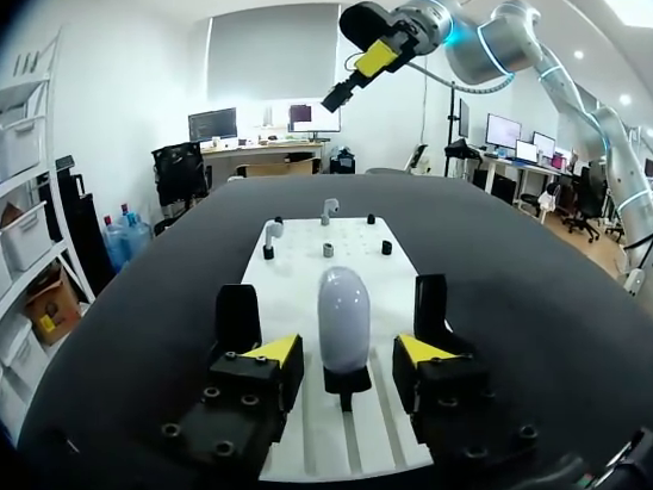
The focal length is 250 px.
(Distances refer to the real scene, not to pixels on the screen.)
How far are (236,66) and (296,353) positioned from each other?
3124 millimetres

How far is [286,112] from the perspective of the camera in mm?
2466

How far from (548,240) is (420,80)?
2823 millimetres

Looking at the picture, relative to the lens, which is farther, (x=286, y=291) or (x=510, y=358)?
(x=286, y=291)

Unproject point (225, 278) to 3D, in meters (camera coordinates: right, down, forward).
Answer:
(-0.099, 0.033, 0.232)

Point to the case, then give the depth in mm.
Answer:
(344, 314), 100 mm

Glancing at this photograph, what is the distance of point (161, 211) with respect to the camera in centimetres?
225.0

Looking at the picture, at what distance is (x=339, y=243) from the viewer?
27.7 cm

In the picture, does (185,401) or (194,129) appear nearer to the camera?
(185,401)

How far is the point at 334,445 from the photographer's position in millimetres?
90

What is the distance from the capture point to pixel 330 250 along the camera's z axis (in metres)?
0.247

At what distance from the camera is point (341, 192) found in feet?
1.607

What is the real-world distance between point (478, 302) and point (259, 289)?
19.0 cm

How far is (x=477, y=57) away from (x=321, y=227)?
37.4cm

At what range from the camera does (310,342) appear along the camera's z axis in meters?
0.153

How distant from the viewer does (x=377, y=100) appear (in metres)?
2.420

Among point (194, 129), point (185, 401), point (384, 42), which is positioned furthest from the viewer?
point (194, 129)

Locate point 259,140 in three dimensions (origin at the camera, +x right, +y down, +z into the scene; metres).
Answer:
(-0.718, -1.084, 2.396)
